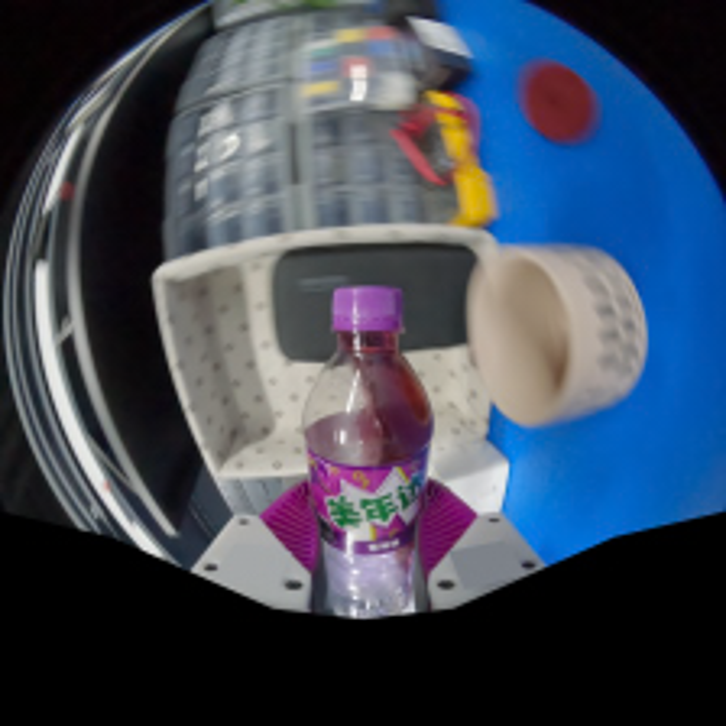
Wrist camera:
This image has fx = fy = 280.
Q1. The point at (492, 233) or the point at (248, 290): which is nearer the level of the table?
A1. point at (492, 233)

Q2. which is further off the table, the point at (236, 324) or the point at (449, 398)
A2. point at (236, 324)

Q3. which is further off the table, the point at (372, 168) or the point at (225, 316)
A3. point at (225, 316)

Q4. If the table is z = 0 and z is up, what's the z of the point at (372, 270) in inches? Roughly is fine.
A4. 5

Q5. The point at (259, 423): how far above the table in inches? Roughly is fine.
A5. 11

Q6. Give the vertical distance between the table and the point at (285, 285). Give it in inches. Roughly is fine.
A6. 8

